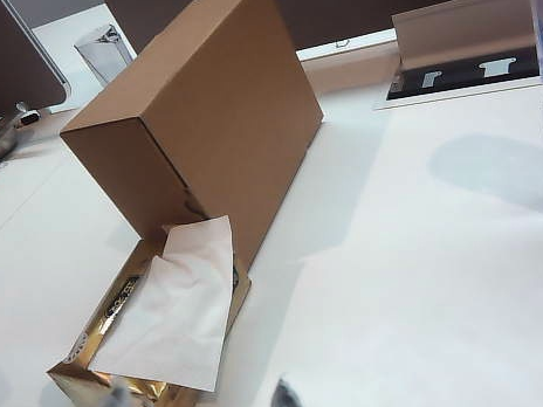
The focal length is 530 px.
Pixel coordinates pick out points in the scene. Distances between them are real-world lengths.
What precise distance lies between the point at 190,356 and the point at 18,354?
0.245 meters

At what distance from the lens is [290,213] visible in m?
0.507

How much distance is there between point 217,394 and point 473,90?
0.380m

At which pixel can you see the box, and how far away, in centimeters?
[203,128], 41.6 centimeters

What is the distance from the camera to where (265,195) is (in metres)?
0.490

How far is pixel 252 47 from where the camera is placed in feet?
1.584

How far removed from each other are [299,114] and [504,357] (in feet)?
1.028

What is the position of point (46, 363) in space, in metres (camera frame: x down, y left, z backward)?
(0.145, 0.205, -0.485)

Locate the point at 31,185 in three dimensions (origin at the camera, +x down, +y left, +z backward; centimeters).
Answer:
(-2.8, 37.0, -81.0)

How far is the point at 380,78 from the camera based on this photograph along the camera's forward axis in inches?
24.82

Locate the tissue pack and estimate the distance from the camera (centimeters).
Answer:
[156,338], 36.9 centimeters

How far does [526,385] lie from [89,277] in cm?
41.9

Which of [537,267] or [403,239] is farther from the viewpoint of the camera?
[403,239]

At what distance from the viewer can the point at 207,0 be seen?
52.4cm

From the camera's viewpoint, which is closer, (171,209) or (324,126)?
(171,209)

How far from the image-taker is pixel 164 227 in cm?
44.6

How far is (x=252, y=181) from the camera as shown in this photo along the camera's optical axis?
1.552 feet

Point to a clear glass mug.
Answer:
(102,49)

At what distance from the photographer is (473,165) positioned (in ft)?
1.503
